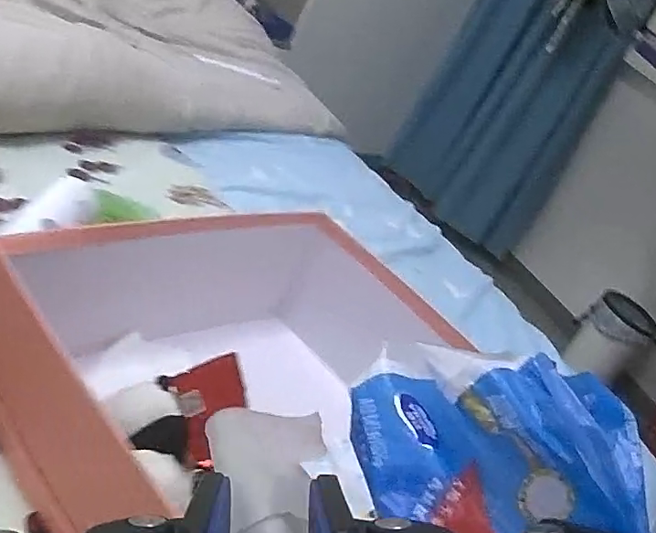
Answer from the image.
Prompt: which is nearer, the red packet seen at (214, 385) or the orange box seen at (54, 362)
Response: orange box

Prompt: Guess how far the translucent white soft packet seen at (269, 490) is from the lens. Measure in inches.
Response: 5.8

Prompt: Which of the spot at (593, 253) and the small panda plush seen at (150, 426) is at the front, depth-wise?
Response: small panda plush seen at (150, 426)

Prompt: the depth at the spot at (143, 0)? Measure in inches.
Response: 46.7

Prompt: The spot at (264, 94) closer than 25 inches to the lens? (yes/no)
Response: No.

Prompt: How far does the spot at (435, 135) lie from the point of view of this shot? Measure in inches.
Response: 103.3

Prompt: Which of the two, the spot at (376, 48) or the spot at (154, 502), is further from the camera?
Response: spot at (376, 48)

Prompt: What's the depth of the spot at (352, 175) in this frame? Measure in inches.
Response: 41.5

